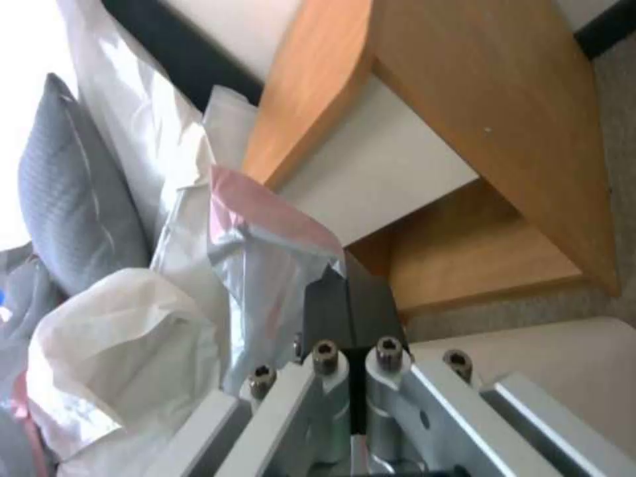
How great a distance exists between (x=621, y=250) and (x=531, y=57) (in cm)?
23.2

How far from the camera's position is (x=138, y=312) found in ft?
1.41

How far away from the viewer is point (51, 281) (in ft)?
1.99

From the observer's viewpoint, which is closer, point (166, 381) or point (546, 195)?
point (546, 195)

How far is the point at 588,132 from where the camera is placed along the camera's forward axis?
0.47 metres

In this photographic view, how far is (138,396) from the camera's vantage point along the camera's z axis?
1.486 ft

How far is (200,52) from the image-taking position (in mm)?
705

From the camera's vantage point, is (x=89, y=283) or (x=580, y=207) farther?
(x=89, y=283)

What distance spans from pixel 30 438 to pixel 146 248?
322 millimetres

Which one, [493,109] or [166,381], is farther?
[166,381]

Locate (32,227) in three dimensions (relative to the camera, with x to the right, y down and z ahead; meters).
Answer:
(-0.533, -0.016, 0.596)

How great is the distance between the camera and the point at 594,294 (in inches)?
17.30

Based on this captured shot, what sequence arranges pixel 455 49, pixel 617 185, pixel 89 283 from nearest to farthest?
1. pixel 455 49
2. pixel 617 185
3. pixel 89 283

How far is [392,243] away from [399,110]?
0.49m

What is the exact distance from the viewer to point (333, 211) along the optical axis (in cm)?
42.9

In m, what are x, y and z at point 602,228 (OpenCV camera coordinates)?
(0.381, -0.010, 0.423)

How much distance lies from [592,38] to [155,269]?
78.5 centimetres

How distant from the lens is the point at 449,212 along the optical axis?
2.045ft

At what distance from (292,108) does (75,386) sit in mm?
346

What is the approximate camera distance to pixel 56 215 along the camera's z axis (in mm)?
582

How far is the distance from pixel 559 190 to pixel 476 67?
0.532 ft

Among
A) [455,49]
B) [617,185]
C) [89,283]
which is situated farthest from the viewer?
[89,283]

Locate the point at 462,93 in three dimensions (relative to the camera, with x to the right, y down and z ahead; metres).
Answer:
(0.137, -0.103, 0.302)
